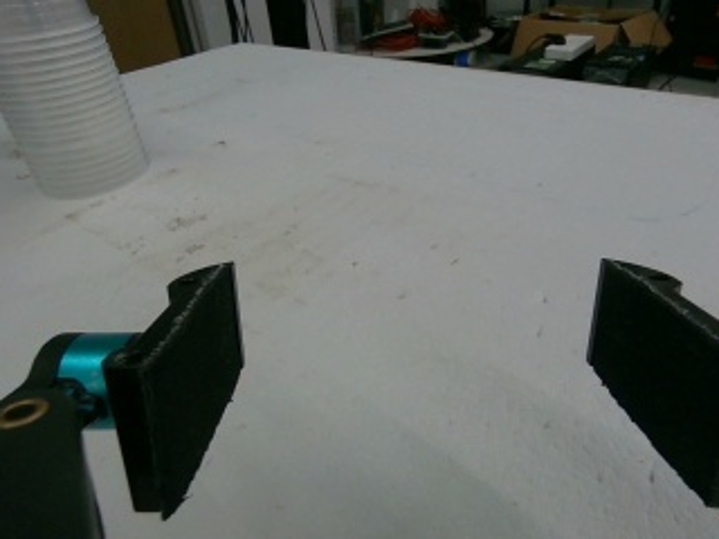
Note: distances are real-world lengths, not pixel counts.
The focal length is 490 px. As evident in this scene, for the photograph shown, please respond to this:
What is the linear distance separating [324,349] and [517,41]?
2.179 metres

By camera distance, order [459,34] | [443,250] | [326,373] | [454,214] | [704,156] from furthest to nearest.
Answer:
[459,34] → [704,156] → [454,214] → [443,250] → [326,373]

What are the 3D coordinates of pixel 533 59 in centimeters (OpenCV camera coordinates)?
(51.9, -62.6, 144.4)

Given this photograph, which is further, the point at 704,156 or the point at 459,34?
the point at 459,34

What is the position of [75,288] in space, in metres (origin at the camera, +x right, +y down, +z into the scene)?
(-0.129, 0.009, 0.222)

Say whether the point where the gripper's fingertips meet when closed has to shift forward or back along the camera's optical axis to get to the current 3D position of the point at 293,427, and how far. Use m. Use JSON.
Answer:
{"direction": "forward", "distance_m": 0.038}

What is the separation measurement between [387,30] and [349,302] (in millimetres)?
2550

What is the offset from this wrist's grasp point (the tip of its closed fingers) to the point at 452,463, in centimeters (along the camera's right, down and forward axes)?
(1.6, 4.8, 2.4)

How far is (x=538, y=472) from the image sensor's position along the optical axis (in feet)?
0.432

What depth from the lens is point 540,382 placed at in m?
0.156

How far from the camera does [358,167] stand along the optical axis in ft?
0.989

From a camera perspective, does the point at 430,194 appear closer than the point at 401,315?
No

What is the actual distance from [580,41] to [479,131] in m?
1.317

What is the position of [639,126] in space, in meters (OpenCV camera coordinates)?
(0.184, -0.094, 0.318)

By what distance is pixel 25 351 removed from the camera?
190 mm

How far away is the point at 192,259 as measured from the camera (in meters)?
0.233

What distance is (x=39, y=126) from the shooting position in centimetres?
27.6

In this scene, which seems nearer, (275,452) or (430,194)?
(275,452)

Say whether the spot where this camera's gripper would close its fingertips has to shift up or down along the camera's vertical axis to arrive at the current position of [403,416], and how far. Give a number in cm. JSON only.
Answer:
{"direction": "down", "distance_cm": 3.9}

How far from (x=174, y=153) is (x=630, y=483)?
1.080 feet

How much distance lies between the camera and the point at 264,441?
0.148 metres

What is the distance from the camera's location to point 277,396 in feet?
0.530

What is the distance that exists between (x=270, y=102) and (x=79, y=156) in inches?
7.19

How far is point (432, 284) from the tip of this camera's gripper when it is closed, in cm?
9.2

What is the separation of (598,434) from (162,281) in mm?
182

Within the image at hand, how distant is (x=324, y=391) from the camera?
161 mm

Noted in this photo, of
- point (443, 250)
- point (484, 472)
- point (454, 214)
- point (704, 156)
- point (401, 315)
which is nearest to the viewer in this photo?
point (484, 472)
